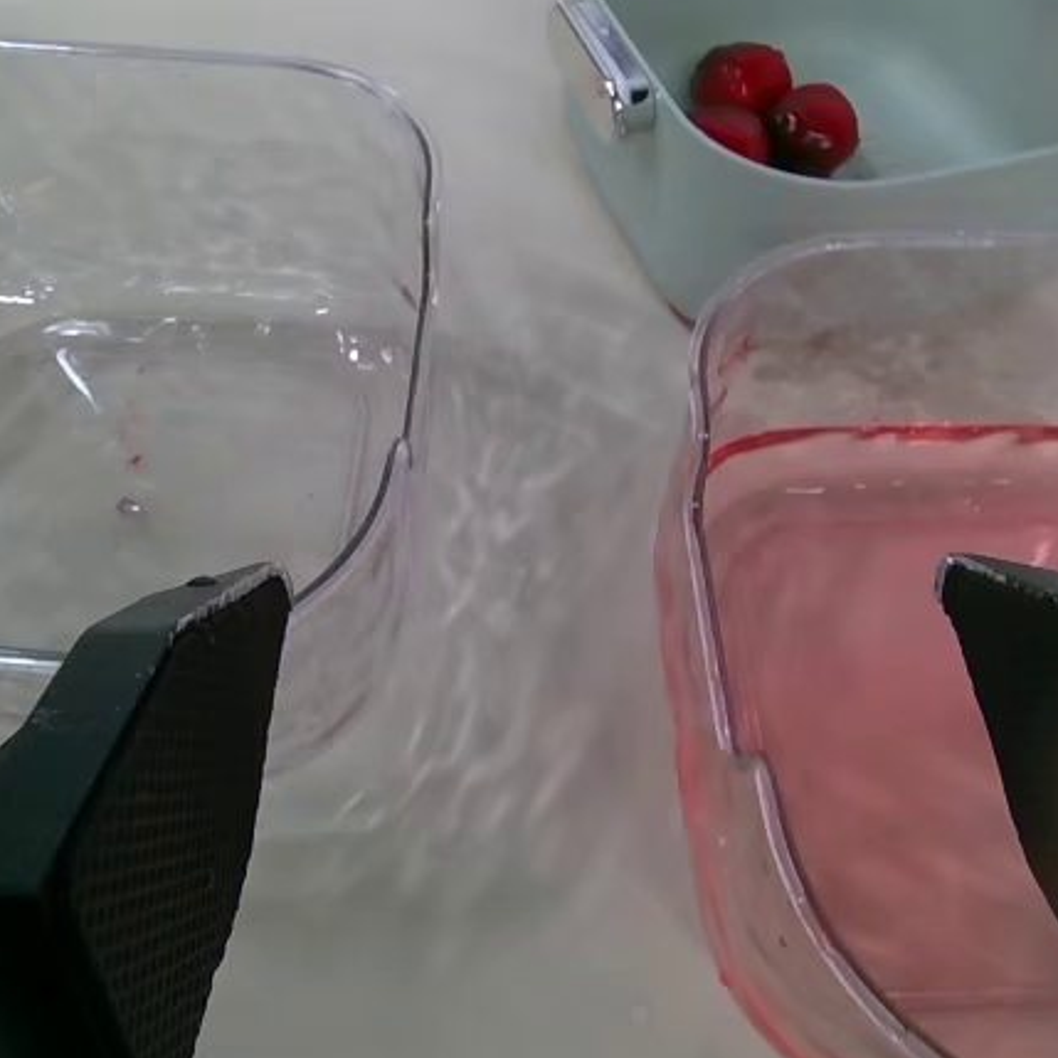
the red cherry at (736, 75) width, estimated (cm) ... 3.2
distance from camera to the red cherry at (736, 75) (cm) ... 32.1
